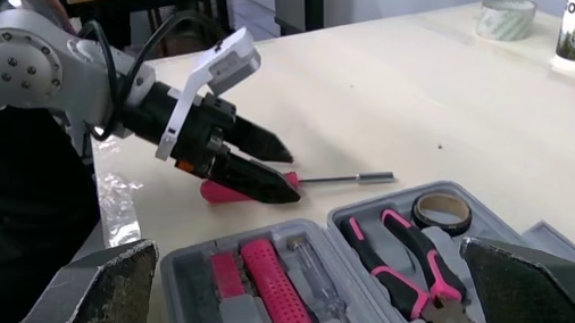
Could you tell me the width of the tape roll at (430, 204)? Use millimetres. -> Approx. 43mm.
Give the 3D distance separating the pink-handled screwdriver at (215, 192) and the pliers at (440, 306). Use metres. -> Approx. 0.207m.
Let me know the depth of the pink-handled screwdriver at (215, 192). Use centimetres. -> Approx. 38.8cm.
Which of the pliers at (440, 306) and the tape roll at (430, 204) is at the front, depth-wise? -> The pliers.
